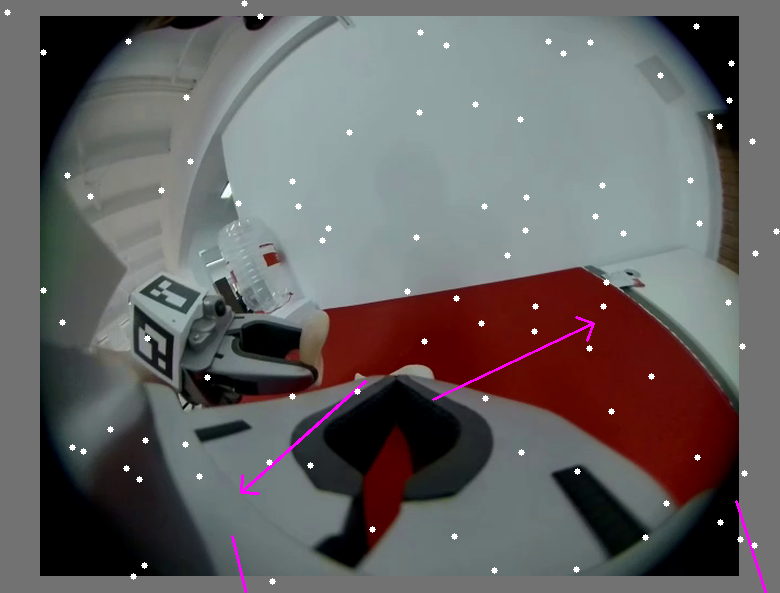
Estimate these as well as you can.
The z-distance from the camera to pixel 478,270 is 525 mm.
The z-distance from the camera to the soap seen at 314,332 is 147 mm.
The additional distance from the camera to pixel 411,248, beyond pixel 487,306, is 136 mm.
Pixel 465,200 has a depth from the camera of 444 mm.
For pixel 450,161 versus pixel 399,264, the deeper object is pixel 399,264.
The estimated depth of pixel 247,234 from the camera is 555 mm.
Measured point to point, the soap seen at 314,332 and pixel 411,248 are 479 mm apart.
